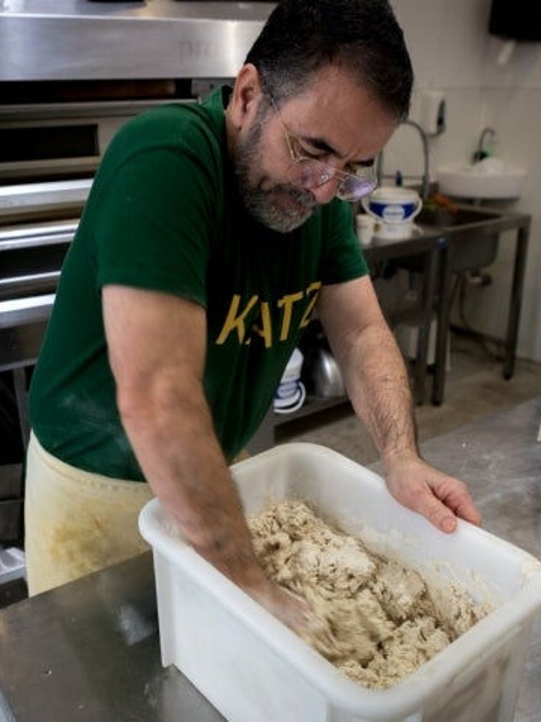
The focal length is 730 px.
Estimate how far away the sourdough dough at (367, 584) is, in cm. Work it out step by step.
Endpoints: (250, 517), (463, 634)
Real span ≈ 27.8 cm
Apparent span = √((463 - 250)² + (634 - 517)²) = 243 px
Distance = focal length × real span / apparent span = 730 × 27.8 / 243 = 83.5 cm
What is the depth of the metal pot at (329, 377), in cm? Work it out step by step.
Endpoints: (322, 350), (331, 398)
Real span ≈ 20.5 cm
Apparent span = √((331 - 322)² + (398 - 350)²) = 49 px
Distance = focal length × real span / apparent span = 730 × 20.5 / 49 = 305.4 cm
